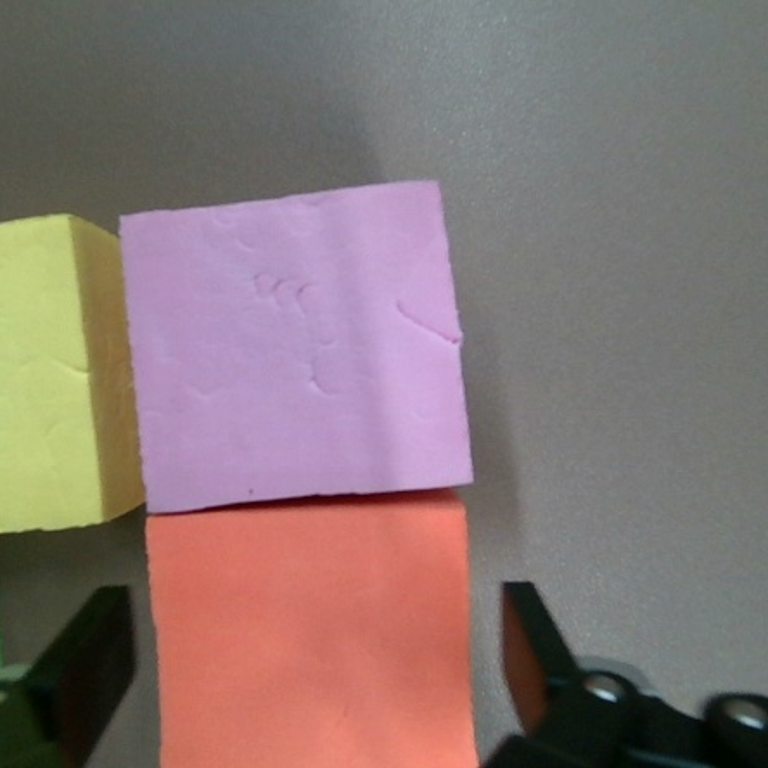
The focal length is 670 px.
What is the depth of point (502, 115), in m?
0.189
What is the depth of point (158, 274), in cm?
13.0
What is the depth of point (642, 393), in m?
0.185
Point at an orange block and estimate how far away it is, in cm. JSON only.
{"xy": [313, 616], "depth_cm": 12.6}
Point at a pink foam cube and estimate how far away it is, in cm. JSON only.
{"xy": [294, 331], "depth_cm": 12.9}
